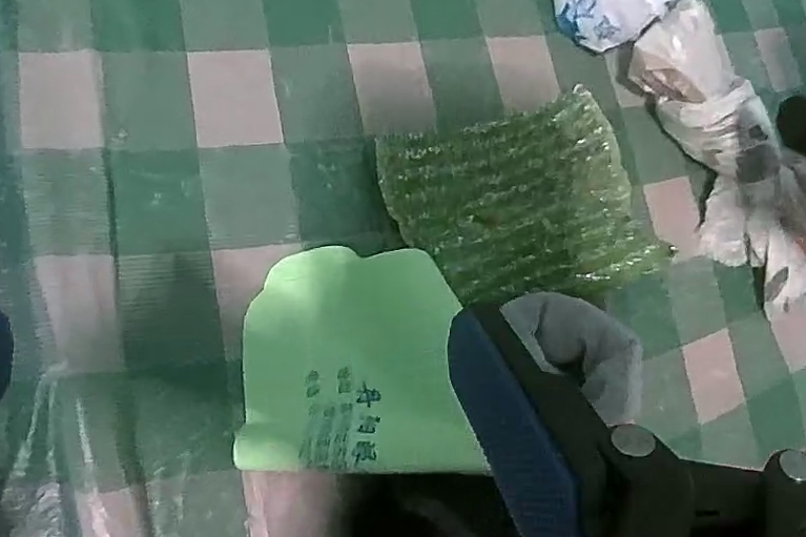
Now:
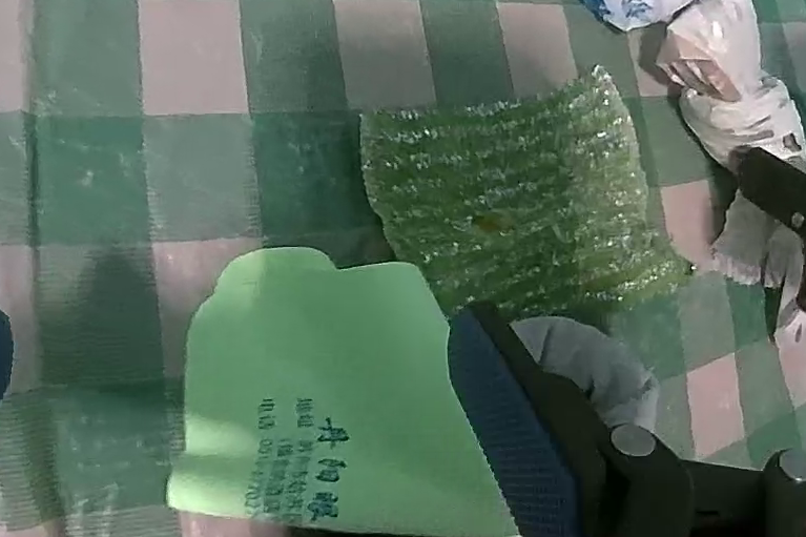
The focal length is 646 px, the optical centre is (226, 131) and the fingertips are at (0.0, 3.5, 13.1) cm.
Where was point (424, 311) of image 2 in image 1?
[437, 290]
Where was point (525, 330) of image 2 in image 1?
[523, 308]
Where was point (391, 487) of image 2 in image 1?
[421, 433]
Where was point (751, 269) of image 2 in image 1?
[737, 251]
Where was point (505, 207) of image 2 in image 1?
[501, 206]
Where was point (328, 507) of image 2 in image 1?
[368, 452]
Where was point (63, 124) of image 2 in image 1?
[133, 157]
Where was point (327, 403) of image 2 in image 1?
[362, 370]
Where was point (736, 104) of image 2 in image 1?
[702, 104]
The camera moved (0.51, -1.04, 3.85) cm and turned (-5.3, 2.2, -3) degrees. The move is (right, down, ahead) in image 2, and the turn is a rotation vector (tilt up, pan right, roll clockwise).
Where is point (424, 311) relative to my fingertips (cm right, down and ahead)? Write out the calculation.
Match in image 1: (437, 290)
Lens distortion: noticeable, but triangulation still works here
Without the rotation = (437, 290) rotated by (5.3, -2.2, 3) degrees = (399, 236)
Disparity in y = 236 - 311 = -75 px
Pixels from centre = 236 - 131 = 105 px
Depth = (focal length * move down - pixels from centre * move ahead) / disparity = (646 * (-1.04) - 105 * 3.85) / (-75) = (-671.84 - 404.25) / (-75) = -1076.09 / (-75) = 14.3 cm
Right of the camera: about 4.7 cm
Down from the camera: about 4.3 cm
From the fingertips = (right, down, depth) - fingertips = (4.7, 4.3, 14.3) - (0.0, 3.5, 13.1) = (4.7, 0.8, 1.2) cm
Would the fingertips close on that exact spot? maybe
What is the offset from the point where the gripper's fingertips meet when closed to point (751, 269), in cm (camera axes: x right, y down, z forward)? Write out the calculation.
Match in image 1: (737, 251)
Lens distortion: too large to triangulate
Depth: about 18.1 cm
Right of the camera: about 19.9 cm
Down from the camera: about 5.3 cm
From the fingertips = (right, down, depth) - fingertips = (19.9, 5.3, 18.1) - (0.0, 3.5, 13.1) = (19.9, 1.8, 5.0) cm
Would the fingertips close on that exact spot? no
